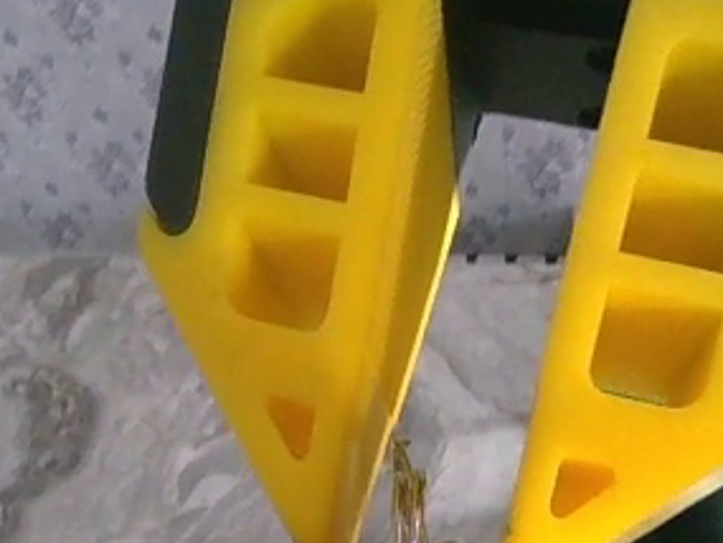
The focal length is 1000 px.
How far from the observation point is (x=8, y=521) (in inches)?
21.34

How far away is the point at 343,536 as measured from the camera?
101 millimetres

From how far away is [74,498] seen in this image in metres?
0.552

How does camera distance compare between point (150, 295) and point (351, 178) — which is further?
point (150, 295)

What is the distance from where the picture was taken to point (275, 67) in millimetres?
105

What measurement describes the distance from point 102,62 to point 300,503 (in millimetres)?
716

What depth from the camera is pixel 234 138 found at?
4.05 inches

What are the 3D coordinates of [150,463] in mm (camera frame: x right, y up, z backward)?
(-120, -109, -571)

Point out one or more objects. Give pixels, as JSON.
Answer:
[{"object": "keyring", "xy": [409, 541]}]

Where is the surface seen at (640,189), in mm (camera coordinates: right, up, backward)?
(27, 8, -95)

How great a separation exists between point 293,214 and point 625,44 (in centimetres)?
3.7

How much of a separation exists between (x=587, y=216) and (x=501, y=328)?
0.562m

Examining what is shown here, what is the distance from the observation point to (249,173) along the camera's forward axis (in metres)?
0.104

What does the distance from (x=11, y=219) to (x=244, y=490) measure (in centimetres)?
42.5

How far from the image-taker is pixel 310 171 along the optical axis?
109mm

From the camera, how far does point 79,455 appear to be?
1.908ft

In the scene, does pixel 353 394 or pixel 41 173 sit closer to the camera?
pixel 353 394
